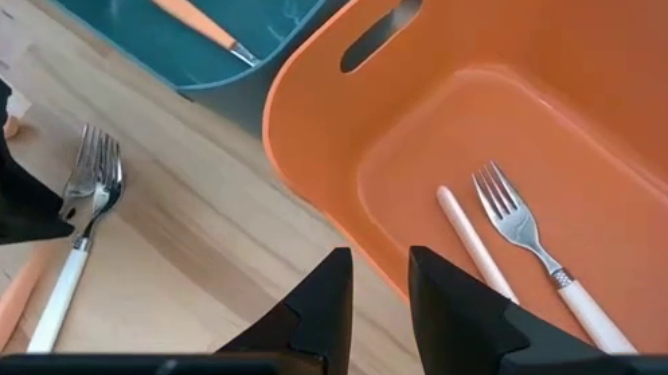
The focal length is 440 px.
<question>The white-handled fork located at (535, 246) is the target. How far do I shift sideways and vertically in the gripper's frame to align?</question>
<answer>right 10.9 centimetres, then down 7.4 centimetres</answer>
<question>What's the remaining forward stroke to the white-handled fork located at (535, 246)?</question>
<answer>14.4 centimetres</answer>
